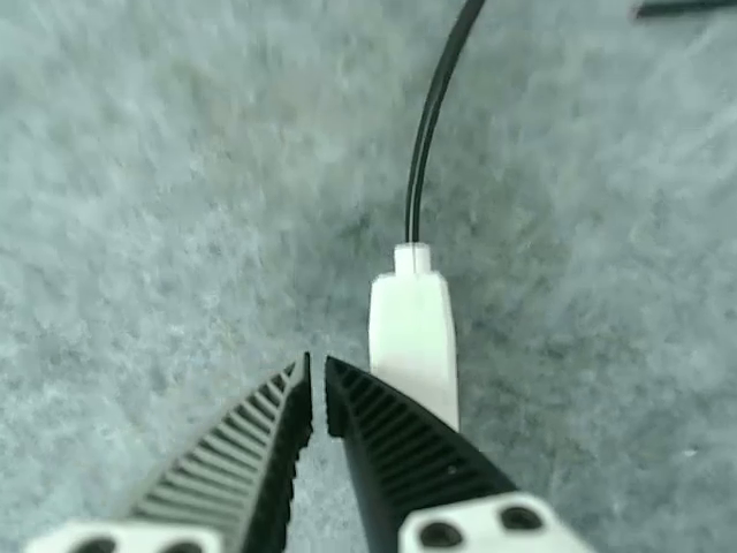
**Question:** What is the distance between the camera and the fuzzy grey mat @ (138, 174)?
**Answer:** 14 cm

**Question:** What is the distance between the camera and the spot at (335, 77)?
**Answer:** 14 cm

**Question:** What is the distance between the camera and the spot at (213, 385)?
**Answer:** 16 cm

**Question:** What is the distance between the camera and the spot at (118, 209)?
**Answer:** 15 cm

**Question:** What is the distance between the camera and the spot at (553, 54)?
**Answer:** 14 cm

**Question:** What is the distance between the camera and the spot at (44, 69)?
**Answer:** 14 cm

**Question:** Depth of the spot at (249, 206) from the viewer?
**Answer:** 15 cm

